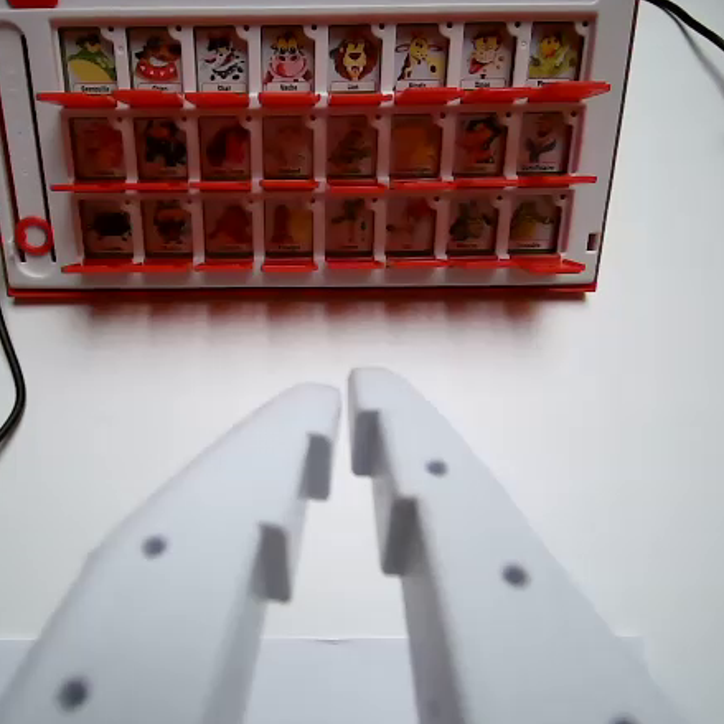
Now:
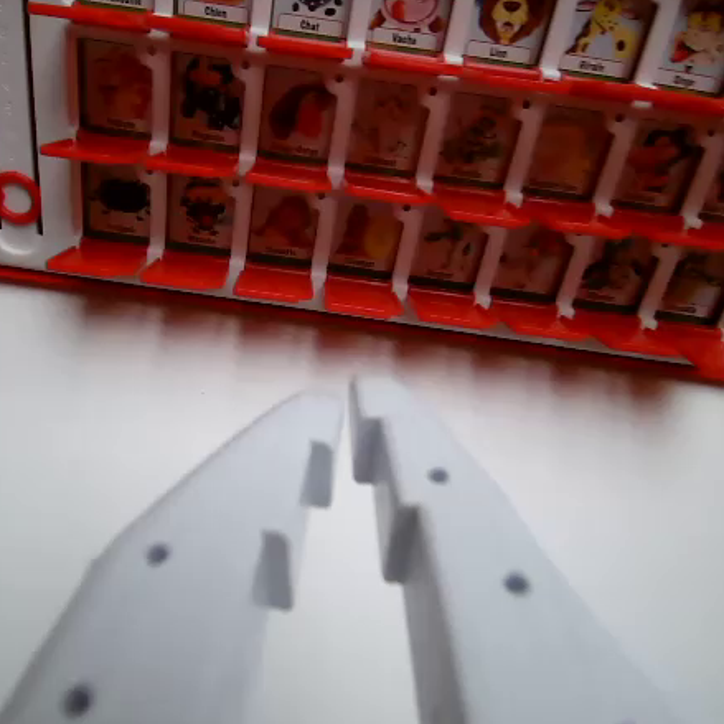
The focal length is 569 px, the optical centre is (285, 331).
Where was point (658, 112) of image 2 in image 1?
[467, 106]
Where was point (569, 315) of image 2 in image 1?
[445, 261]
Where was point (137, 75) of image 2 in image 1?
[111, 137]
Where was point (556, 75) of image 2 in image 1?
[391, 93]
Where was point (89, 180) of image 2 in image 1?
[86, 216]
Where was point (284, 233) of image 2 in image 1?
[230, 234]
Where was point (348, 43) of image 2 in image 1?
[250, 94]
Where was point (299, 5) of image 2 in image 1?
[214, 76]
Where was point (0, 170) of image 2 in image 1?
[22, 217]
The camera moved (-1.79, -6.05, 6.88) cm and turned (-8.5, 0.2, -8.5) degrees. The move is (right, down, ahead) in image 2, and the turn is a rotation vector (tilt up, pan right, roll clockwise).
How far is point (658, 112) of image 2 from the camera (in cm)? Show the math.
Match in image 1: (467, 106)
Lens distortion: small
Corrected for the turn = (467, 106) rotated by (8.5, -0.2, 8.5) degrees = (517, 35)
Parallax in x = 517 - 658 = -141 px
Pixels from centre = 517 - 285 = 232 px
Depth = (focal length * move right - pixels from centre * move ahead) / parallax = (569 * (-1.79) - 232 * 6.88) / (-141) = (-1018.51 - 1596.16) / (-141) = -2614.67 / (-141) = 18.5 cm
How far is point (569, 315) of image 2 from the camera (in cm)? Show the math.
Match in image 1: (445, 261)
Lens distortion: small
Corrected for the turn = (445, 261) rotated by (8.5, -0.2, 8.5) degrees = (462, 199)
Parallax in y = 199 - 315 = -116 px
Pixels from centre = 199 - 331 = -132 px
Depth = (focal length * move down - pixels from centre * move ahead) / parallax = (569 * (-6.05) - (-132) * 6.88) / (-116) = (-3442.45 - (-908.16)) / (-116) = -2534.29 / (-116) = 21.8 cm
